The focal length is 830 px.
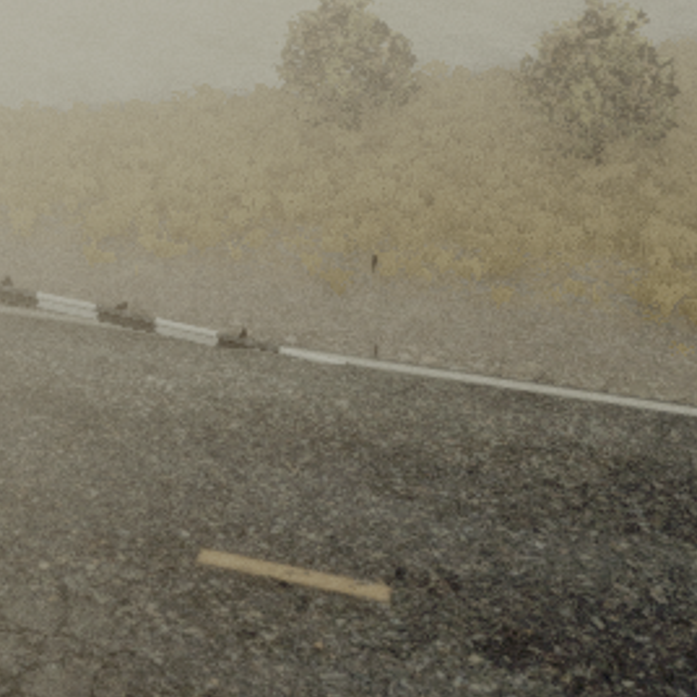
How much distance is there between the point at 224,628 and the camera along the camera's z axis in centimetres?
954

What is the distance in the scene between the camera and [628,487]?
420 inches

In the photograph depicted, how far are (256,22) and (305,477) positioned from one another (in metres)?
18.6

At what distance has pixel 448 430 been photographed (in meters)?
11.5

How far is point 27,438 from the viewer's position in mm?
11629

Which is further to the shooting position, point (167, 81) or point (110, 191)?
point (167, 81)

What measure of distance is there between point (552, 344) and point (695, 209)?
4.62 metres

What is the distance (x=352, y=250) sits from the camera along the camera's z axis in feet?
48.6

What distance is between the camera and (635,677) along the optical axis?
895cm

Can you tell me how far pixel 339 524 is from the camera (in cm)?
1043

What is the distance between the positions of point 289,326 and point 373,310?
1.39m

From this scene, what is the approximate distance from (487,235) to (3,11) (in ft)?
68.1

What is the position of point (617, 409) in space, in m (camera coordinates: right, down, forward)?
(3.73, 0.76, 11.71)

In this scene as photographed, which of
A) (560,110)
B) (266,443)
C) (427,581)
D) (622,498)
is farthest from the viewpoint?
(560,110)

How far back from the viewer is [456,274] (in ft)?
47.1

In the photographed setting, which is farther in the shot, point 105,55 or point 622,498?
point 105,55

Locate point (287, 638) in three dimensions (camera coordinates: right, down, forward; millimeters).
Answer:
(-629, 2947, 9425)

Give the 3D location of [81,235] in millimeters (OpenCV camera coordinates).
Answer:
(-5024, -2218, 15688)

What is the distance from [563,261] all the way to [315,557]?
7219mm

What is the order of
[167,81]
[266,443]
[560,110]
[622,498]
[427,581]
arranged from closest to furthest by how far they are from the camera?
1. [427,581]
2. [622,498]
3. [266,443]
4. [560,110]
5. [167,81]

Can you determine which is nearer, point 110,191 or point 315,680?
point 315,680

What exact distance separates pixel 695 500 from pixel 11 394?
30.5 feet

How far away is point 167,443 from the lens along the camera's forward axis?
452 inches
